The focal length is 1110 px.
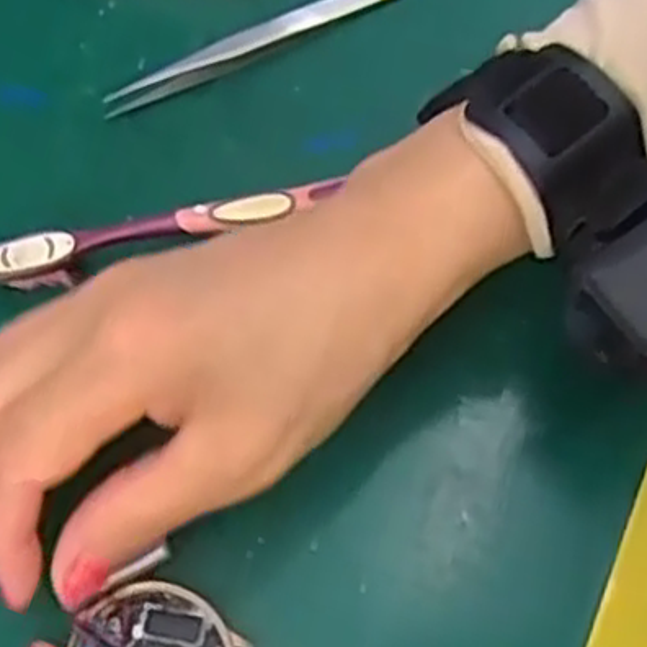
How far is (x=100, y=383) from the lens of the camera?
259 mm

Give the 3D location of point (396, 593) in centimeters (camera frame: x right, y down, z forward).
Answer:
(2.0, 7.5, 32.4)

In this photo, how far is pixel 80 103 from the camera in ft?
1.244

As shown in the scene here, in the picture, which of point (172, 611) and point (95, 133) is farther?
point (95, 133)

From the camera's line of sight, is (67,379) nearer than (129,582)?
Yes

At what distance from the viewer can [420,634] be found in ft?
1.067

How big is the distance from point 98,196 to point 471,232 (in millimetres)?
142

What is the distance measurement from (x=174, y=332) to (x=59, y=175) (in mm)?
135

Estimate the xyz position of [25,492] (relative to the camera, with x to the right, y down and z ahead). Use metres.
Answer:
(-0.070, 0.039, 0.263)

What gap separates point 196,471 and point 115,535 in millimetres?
25

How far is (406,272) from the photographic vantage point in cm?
28.3

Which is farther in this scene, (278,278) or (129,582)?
(129,582)

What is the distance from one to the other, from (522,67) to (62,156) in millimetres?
163

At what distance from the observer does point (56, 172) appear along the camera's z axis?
0.370 m

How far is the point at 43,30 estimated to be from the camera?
39.4cm

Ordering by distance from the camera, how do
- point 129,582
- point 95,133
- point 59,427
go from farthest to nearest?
point 95,133 > point 129,582 > point 59,427

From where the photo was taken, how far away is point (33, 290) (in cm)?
34.6

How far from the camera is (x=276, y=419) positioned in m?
0.270

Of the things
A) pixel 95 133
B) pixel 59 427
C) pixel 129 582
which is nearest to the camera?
pixel 59 427

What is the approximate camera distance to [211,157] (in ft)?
1.236

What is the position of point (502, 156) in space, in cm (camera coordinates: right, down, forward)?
(4.6, -4.3, 28.3)

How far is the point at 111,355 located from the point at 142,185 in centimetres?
12.5

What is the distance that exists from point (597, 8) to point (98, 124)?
171mm
